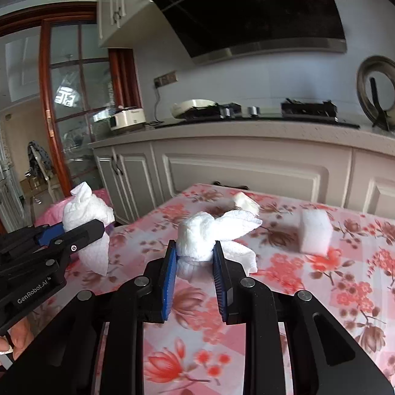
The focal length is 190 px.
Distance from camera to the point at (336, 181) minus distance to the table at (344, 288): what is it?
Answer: 191mm
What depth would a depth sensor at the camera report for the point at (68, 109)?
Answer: 1130mm
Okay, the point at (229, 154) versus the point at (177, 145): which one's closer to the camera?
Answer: The point at (229, 154)
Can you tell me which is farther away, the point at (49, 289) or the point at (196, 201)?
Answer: The point at (196, 201)
